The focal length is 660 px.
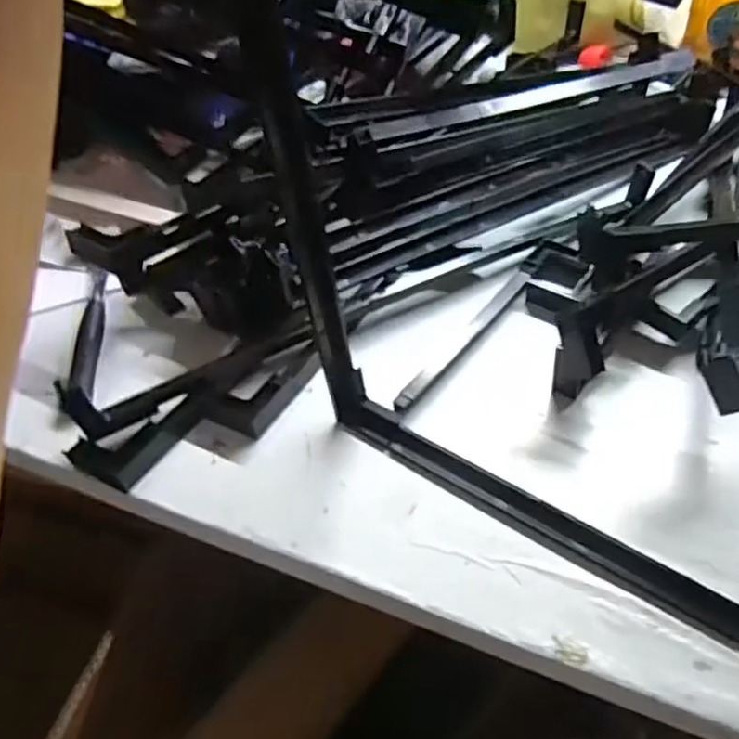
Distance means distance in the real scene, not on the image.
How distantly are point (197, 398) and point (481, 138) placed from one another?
0.439 m

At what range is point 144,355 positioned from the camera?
653mm

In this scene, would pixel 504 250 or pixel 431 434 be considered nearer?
pixel 431 434

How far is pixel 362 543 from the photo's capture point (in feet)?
1.611

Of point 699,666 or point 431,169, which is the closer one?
point 699,666

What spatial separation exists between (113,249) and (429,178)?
1.044 ft

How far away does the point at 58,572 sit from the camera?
582 millimetres

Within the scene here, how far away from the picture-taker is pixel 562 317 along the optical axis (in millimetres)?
512

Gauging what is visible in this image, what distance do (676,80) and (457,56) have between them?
0.308 m

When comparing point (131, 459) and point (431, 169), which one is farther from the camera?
point (431, 169)

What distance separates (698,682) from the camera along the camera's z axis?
0.386 metres

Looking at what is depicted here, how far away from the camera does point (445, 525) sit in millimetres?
492

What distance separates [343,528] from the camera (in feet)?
1.646

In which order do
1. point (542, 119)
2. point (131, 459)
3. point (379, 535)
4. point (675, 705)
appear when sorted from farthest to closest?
point (542, 119), point (131, 459), point (379, 535), point (675, 705)

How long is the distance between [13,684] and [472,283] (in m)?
0.522

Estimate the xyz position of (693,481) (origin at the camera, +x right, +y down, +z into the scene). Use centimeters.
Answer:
(27.2, 9.4, 51.6)

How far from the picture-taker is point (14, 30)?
0.267m

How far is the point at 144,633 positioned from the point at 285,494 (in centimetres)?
34.4

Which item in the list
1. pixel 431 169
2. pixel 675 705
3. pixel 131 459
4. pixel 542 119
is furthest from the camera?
pixel 542 119

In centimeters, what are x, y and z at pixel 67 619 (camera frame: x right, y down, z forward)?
(-24.5, 20.8, 57.9)

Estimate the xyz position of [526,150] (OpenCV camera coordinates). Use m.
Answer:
(0.192, -0.262, 0.787)

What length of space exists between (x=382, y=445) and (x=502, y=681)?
0.339m

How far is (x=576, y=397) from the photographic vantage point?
559mm
